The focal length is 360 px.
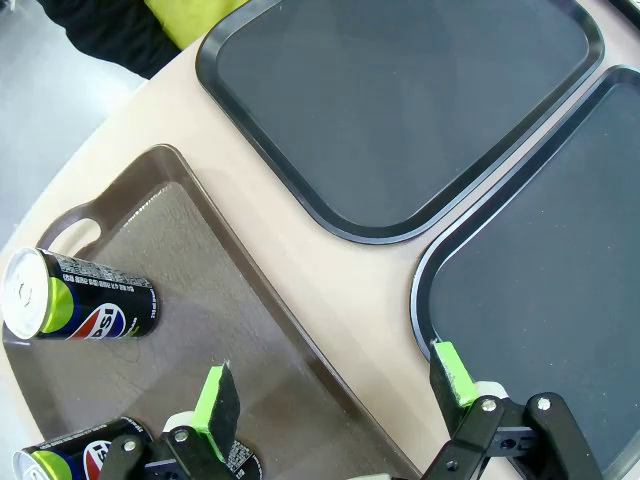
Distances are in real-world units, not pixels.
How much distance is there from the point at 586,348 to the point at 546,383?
43 mm

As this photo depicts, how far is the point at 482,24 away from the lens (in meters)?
0.252

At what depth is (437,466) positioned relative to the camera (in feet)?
0.234

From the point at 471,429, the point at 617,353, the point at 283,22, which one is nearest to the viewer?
the point at 471,429

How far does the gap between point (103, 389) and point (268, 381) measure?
0.154 metres

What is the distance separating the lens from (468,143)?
0.243 meters

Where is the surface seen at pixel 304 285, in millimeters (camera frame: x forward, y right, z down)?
(247, -15, 19)

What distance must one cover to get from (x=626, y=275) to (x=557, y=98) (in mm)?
156

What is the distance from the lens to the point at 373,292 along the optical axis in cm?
24.1

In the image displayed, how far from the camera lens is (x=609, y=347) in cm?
21.4

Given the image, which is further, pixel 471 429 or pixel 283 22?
pixel 283 22

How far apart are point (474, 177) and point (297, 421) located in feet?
0.702

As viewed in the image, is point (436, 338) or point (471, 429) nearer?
point (471, 429)

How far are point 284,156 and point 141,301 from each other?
0.485 ft

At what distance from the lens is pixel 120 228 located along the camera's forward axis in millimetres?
268

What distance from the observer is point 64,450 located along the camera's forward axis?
159 mm

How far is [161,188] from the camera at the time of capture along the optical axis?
26.8 cm

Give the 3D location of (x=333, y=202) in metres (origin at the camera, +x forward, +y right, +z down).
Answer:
(0.250, 0.005, -0.039)

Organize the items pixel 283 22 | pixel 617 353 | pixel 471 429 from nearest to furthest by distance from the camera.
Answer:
1. pixel 471 429
2. pixel 617 353
3. pixel 283 22

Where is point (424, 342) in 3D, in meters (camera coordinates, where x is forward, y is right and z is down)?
(0.226, 0.064, 0.055)

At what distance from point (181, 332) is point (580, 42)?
441mm

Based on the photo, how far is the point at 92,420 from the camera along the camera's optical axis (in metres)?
0.255

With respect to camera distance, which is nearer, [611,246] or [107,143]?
[611,246]
